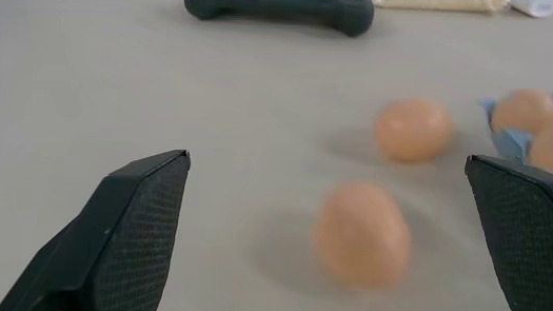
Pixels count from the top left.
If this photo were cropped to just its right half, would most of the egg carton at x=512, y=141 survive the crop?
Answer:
yes
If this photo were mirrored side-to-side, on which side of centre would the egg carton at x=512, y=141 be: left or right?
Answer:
left
